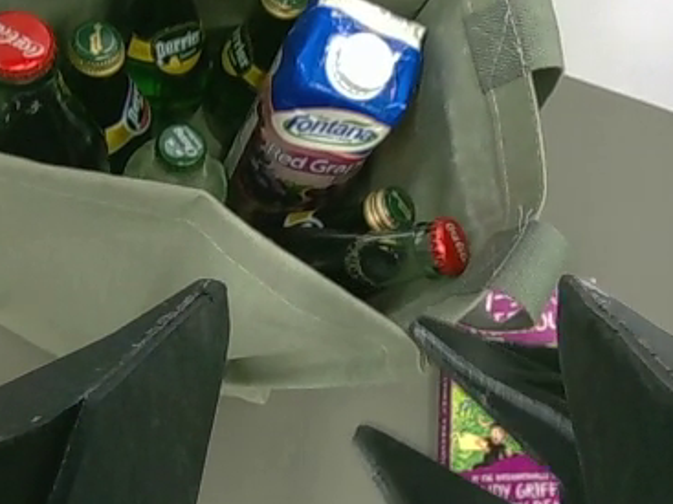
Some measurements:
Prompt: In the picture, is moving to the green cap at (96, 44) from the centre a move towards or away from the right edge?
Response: Away from.

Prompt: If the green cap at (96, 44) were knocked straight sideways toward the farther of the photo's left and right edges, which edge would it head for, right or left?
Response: Right.

